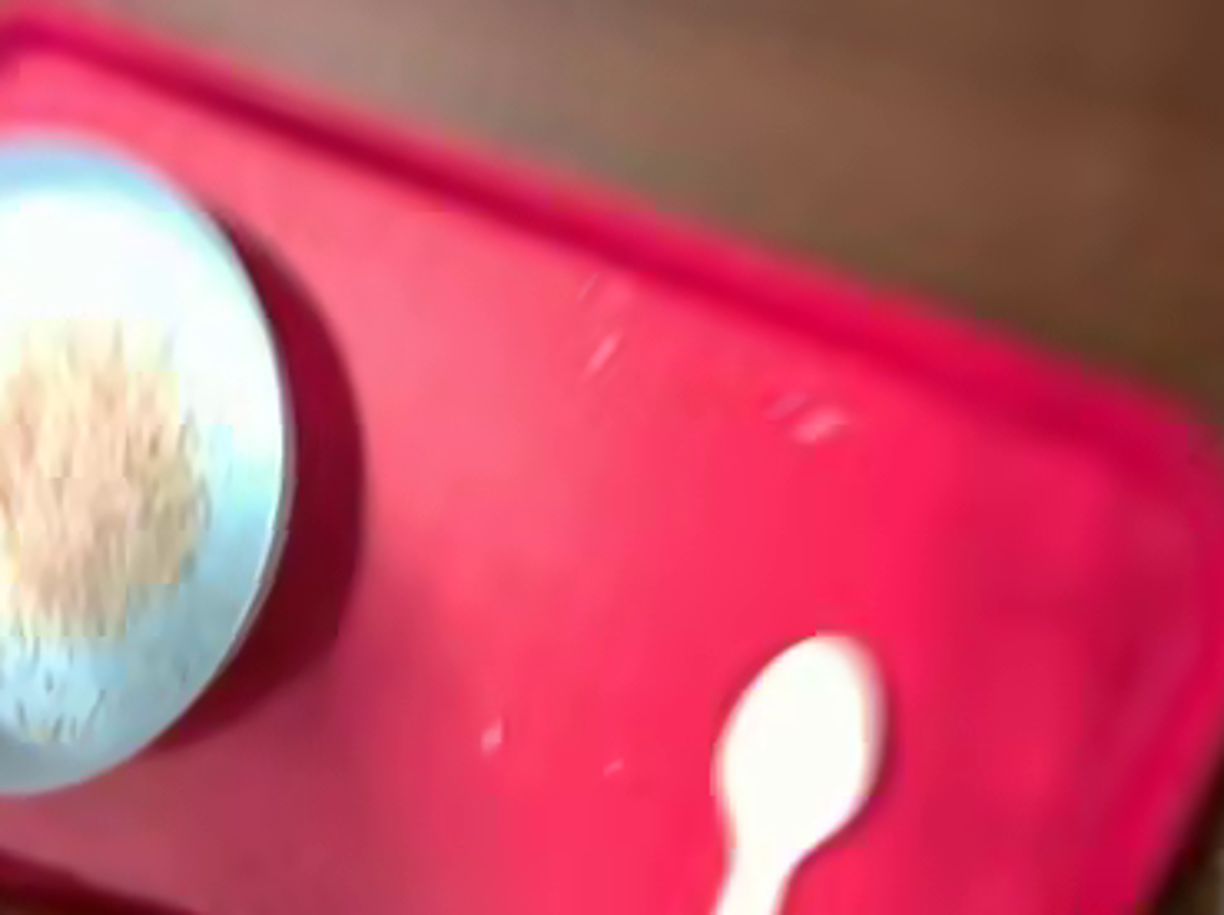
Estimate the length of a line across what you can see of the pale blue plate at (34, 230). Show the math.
True size: about 18.5 cm
Edges: (24, 144), (24, 793)
Size in pixels = 793 - 144 = 649 px
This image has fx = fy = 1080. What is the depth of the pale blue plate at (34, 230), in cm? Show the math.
Distance from the camera = focal length * true size / size in pixels = 1080 * 18.5 / 649 = 30.8 cm
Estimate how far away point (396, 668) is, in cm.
29.1
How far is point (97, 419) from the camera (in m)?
0.31
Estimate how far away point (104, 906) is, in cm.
31.3
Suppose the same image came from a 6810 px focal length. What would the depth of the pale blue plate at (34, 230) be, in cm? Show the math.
Distance from the camera = focal length * true size / size in pixels = 6810 * 18.5 / 649 = 194.1 cm
